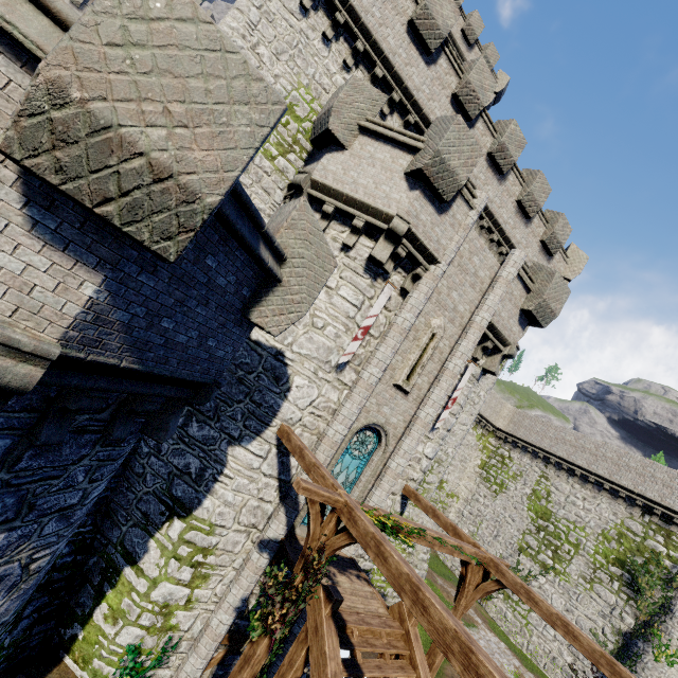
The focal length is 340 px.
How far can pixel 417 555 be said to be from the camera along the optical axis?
1745 centimetres

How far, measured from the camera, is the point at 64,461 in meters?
4.64

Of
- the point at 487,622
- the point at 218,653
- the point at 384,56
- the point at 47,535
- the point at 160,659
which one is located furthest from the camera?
the point at 487,622

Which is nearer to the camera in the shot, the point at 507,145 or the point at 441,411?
the point at 441,411

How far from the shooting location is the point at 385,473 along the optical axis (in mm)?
11352

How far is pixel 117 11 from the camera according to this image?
7.91ft

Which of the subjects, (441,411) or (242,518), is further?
(441,411)

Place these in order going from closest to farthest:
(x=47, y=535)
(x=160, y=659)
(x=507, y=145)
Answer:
(x=47, y=535) → (x=160, y=659) → (x=507, y=145)

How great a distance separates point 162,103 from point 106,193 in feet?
2.73

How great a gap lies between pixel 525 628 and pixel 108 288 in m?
34.6

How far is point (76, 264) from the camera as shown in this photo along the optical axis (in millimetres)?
3123

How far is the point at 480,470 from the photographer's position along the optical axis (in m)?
33.2

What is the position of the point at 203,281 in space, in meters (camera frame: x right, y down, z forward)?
(-1.79, -0.76, 4.48)

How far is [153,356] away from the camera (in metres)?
4.38

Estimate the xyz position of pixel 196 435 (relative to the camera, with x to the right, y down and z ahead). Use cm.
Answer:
(-399, 271, 949)

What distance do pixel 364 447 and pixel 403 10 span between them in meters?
15.5

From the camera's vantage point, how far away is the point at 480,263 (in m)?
12.0

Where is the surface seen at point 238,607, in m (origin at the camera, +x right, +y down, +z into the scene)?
(-2.73, 7.32, 9.24)

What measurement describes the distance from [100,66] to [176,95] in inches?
19.5

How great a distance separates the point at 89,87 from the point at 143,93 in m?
0.34

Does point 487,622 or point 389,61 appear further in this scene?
point 487,622

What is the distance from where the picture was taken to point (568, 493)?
89.7 feet

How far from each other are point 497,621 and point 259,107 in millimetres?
35873
